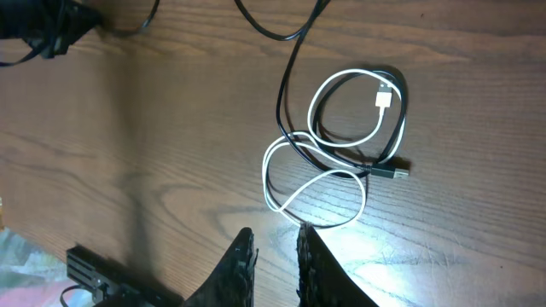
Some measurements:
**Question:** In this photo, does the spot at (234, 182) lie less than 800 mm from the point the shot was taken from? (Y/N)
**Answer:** Y

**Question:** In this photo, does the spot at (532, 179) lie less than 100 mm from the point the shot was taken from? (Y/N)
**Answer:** N

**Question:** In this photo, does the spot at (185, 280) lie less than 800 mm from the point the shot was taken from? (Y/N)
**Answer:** Y

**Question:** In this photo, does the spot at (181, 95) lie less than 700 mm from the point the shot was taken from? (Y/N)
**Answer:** Y

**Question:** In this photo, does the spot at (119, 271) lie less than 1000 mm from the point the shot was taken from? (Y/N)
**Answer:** Y

